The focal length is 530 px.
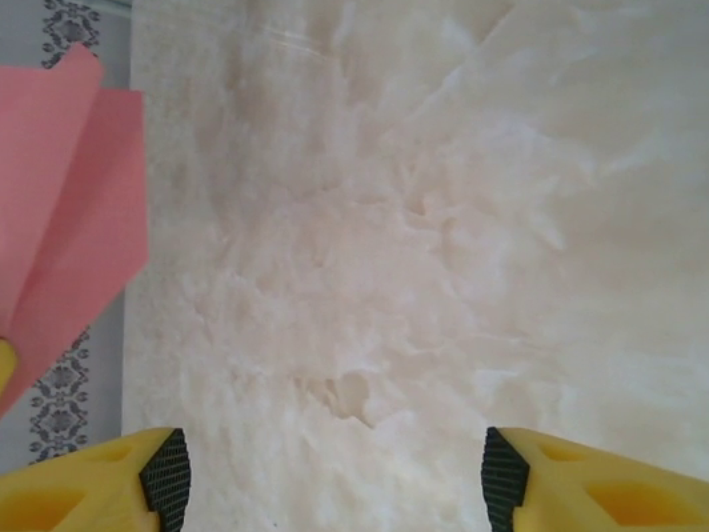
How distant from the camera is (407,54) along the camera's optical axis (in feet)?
0.814

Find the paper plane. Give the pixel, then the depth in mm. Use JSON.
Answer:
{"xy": [33, 215], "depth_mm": 246}

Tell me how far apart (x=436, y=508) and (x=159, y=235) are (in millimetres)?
448

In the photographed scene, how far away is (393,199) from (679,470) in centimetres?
15.5

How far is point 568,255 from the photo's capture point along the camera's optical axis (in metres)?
0.182

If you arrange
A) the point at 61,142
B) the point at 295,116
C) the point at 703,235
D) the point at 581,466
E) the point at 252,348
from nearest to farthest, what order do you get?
the point at 581,466 < the point at 703,235 < the point at 61,142 < the point at 295,116 < the point at 252,348

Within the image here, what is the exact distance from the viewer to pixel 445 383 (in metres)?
0.227

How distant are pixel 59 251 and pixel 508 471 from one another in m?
0.251

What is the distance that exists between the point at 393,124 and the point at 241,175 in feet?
0.580

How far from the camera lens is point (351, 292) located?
282mm

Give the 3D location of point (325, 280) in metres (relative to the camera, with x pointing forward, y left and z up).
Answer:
(0.302, 0.017, -0.008)

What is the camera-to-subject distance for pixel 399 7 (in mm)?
254

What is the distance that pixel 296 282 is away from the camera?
328mm

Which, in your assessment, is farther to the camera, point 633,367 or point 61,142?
point 61,142

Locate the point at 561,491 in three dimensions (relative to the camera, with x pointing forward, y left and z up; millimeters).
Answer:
(69, -27, -29)

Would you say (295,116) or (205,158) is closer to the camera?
(295,116)

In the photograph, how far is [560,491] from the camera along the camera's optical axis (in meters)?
0.069

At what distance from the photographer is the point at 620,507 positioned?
0.074 metres
